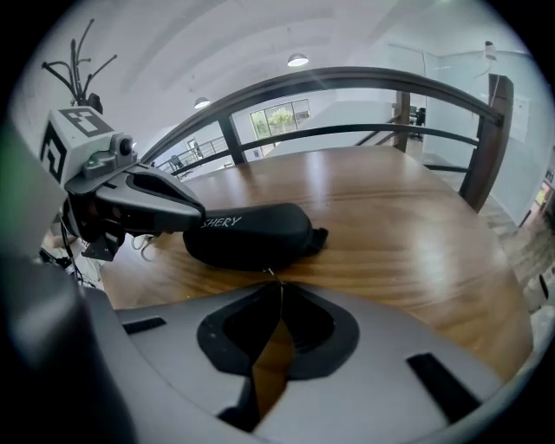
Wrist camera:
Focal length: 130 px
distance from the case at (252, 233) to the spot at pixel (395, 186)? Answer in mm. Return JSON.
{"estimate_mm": 258}
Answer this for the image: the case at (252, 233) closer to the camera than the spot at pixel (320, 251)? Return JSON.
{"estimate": true}
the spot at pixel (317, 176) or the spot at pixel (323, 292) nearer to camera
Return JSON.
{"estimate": "spot at pixel (323, 292)"}
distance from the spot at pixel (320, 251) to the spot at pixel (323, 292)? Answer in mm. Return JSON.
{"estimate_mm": 57}
